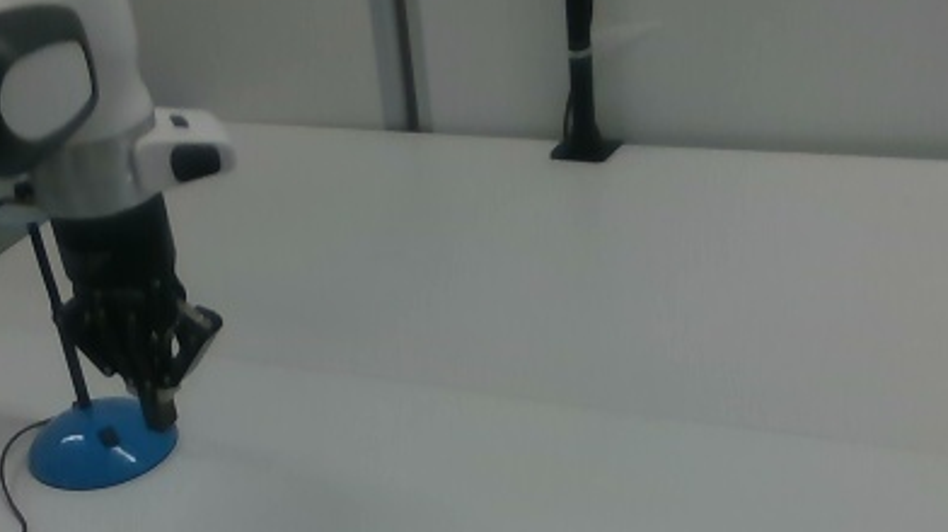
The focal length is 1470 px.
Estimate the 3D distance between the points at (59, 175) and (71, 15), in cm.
10.1
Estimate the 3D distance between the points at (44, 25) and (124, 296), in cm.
21.1
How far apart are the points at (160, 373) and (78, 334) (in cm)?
6.5
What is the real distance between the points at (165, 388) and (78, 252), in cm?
12.5
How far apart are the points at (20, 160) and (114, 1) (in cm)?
12.3
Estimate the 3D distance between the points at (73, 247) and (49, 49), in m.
0.158
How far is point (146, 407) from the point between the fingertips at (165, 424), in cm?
2.4
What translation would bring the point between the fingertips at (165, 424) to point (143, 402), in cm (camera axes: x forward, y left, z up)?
-1.9, 1.3, 1.5
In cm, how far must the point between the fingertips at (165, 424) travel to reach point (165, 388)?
3.9
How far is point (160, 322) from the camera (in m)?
0.982
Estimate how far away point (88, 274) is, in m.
0.949
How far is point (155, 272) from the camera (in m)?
0.958
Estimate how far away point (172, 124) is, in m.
0.935
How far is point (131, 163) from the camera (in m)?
0.910
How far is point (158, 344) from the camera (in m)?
1.010
